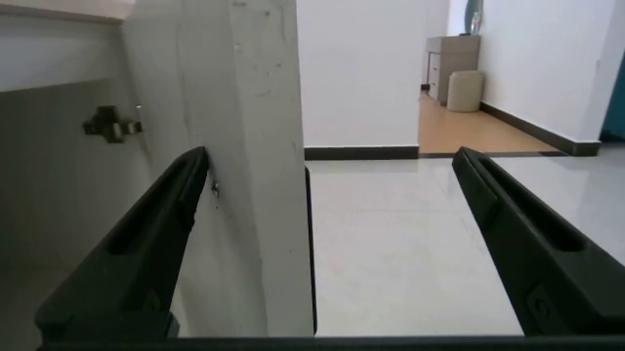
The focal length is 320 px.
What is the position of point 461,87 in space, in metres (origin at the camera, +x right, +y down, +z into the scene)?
(1.359, -0.832, 2.838)

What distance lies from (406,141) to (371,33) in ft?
2.190

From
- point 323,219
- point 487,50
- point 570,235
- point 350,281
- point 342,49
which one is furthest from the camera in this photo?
point 487,50

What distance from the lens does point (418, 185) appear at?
154.9cm

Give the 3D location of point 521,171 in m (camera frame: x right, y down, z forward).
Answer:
(1.074, -0.043, 1.596)

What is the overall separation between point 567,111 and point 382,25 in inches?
46.11

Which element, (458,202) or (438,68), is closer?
(458,202)

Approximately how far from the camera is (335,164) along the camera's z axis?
6.283 feet

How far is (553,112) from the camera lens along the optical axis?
1900 millimetres

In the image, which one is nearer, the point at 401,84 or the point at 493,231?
the point at 493,231

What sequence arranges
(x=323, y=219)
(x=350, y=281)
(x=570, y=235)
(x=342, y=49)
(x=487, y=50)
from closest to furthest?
(x=570, y=235)
(x=350, y=281)
(x=323, y=219)
(x=342, y=49)
(x=487, y=50)

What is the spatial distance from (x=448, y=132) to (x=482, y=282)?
1602mm

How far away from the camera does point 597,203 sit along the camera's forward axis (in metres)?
1.262

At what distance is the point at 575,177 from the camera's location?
1483 millimetres

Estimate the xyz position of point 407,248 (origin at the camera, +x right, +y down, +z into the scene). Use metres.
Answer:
(0.337, 0.237, 1.097)

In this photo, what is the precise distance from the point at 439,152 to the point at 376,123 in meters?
0.430

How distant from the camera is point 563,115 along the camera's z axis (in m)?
1.815

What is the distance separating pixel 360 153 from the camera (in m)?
1.987

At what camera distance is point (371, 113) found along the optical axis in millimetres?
1924

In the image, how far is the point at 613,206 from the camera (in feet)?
4.040

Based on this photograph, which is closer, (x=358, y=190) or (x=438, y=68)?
(x=358, y=190)

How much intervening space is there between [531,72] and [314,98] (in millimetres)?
1493

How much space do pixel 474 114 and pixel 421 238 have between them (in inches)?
79.82
